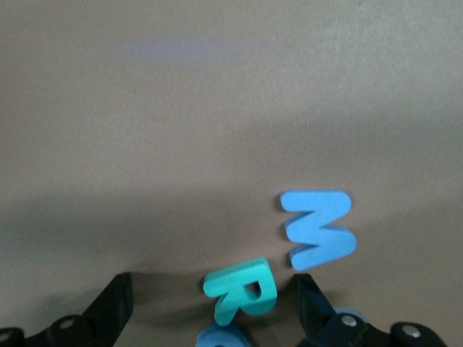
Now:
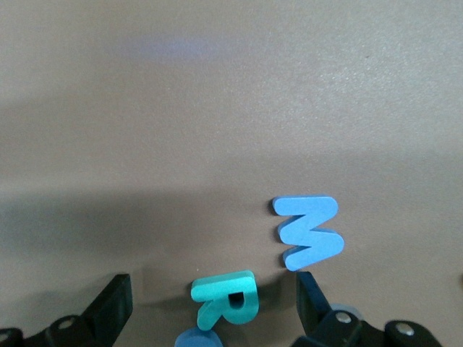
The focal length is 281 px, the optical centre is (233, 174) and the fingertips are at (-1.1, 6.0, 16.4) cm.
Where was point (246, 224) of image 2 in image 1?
[251, 220]
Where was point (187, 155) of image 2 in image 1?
[191, 152]
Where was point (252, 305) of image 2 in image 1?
[269, 294]
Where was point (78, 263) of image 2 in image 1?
[82, 267]
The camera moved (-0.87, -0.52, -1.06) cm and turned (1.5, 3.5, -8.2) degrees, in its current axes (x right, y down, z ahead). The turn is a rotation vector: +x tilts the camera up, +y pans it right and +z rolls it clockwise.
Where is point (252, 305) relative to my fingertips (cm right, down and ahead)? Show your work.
Match in image 1: (269, 294)
Lens distortion: small
Corrected for the turn = (269, 294) rotated by (-1.5, -3.5, 8.2) degrees = (234, 305)
Disparity in x = 234 − 252 = -18 px
Pixels from centre = 234 − 233 = 1 px
Depth = (focal length × move right − pixels from centre × move ahead) ÷ disparity = (281 × (-0.87) − 1 × (-1.06)) ÷ (-18) = (-244.47 − (-1.06)) ÷ (-18) = -243.41 ÷ (-18) = 13.5 cm
Right of the camera = (x − centre x) × depth ÷ focal length = (252 − 233) × 13.5 ÷ 281 = 0.9 cm
Down from the camera = (y − centre y) × depth ÷ focal length = (305 − 174) × 13.5 ÷ 281 = 6.3 cm
From the fingertips = (right, down, depth) − fingertips = (0.9, 6.3, 13.5) − (-1.1, 6.0, 16.4) = (2.0, 0.3, -2.9) cm
Would closing now pinch that exact spot? maybe
